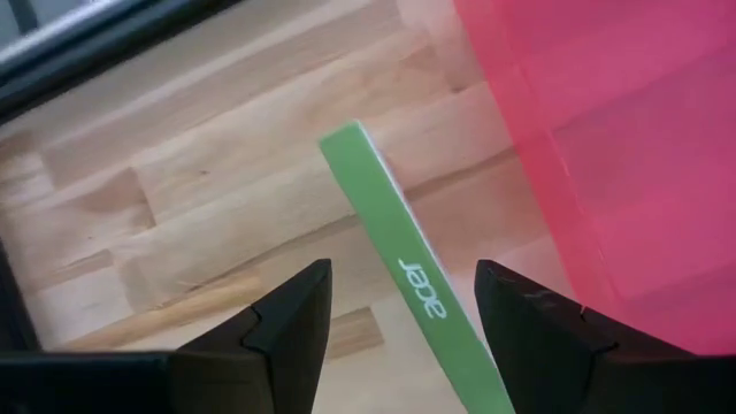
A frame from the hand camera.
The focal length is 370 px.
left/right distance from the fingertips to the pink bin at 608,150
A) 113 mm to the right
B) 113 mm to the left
A
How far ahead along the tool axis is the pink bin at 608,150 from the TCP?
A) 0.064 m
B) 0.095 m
B
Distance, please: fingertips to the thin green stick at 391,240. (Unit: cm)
1.5 cm
